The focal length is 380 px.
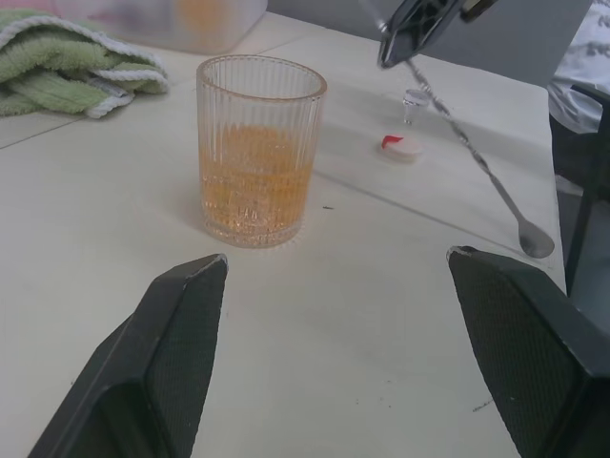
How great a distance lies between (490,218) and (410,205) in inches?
2.48

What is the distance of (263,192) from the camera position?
204mm

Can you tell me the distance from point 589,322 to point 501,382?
0.022 metres

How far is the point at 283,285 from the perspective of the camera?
0.704 ft

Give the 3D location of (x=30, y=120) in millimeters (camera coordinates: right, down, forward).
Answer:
(-226, -86, 307)

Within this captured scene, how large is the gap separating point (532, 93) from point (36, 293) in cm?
66.7

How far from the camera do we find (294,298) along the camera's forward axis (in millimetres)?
208

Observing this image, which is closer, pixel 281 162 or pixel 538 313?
pixel 538 313

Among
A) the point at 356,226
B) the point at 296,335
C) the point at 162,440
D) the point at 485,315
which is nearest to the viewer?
the point at 162,440

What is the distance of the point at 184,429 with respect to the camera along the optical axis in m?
0.069

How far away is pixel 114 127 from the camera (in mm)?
321

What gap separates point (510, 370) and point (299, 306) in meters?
0.138

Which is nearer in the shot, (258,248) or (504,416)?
(504,416)

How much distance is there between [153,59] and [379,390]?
33.6 centimetres

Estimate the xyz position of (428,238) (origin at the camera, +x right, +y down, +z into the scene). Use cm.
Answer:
(8.6, 0.8, 26.2)

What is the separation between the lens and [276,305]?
0.203 metres

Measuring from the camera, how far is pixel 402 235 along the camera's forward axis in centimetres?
26.0

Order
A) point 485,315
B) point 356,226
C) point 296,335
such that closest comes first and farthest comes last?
point 485,315 < point 296,335 < point 356,226

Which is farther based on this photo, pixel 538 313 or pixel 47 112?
pixel 47 112

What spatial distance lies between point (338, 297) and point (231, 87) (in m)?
0.135

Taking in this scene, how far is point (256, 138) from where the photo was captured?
18.6cm

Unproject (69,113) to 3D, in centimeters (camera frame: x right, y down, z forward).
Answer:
(-20.2, -9.7, 32.1)

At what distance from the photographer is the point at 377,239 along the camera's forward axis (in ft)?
0.832
